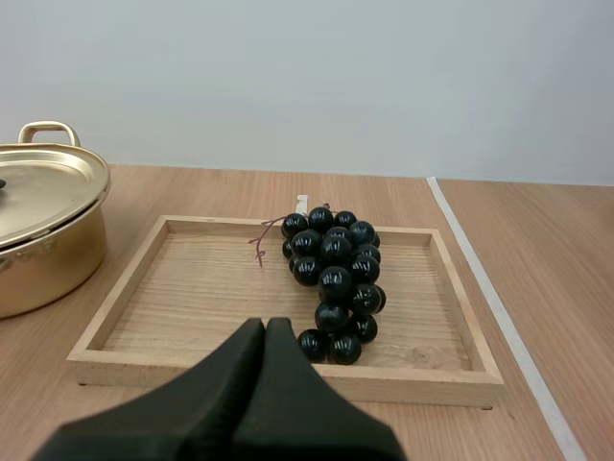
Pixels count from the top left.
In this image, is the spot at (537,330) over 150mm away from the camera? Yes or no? yes
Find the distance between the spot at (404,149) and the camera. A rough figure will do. approx. 458mm
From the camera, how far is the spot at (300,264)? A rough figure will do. approx. 249mm
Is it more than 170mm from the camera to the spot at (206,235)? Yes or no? yes
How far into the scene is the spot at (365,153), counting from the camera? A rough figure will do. approx. 463mm
